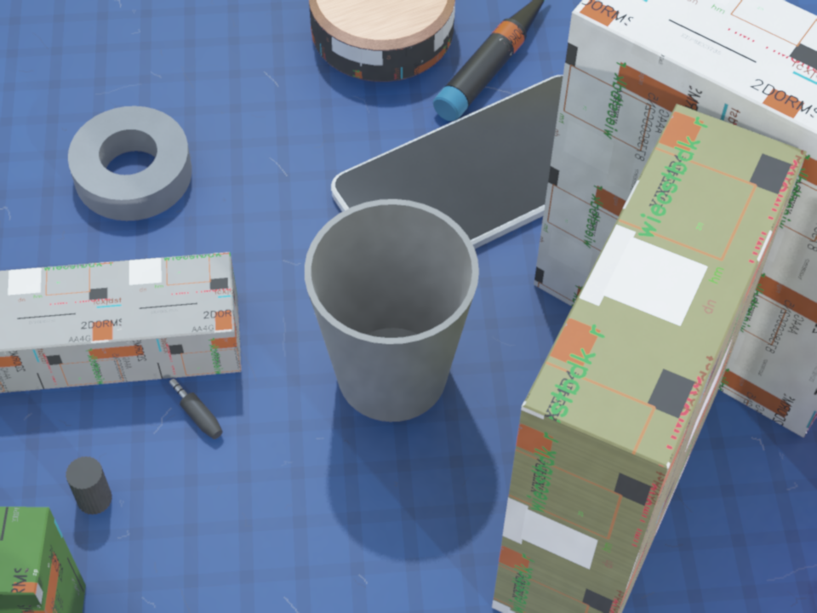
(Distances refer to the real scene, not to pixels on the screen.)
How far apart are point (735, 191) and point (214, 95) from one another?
37.7 cm

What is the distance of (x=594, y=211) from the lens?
70.2 centimetres

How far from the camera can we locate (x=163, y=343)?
72.2cm

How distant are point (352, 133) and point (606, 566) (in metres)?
0.337

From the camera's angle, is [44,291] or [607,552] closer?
[607,552]

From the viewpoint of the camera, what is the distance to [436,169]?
2.671 ft

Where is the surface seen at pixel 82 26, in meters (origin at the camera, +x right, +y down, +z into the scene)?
(-0.195, -0.167, 0.881)

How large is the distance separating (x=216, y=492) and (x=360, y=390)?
8.6cm

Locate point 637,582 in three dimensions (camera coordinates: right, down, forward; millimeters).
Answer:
(108, 130, 693)

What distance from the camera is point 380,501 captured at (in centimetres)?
71.5

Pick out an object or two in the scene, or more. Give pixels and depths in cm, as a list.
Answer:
- plug [197,412]: 73.0 cm
- cap [88,485]: 68.7 cm

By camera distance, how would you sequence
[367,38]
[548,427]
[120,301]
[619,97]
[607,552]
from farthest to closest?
[367,38], [120,301], [619,97], [607,552], [548,427]

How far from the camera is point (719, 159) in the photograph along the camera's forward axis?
580 mm

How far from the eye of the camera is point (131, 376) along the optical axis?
29.33 inches

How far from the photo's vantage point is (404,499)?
0.715m

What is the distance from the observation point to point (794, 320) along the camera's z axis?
670mm

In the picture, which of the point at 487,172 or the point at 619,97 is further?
the point at 487,172

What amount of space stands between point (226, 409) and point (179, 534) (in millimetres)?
70
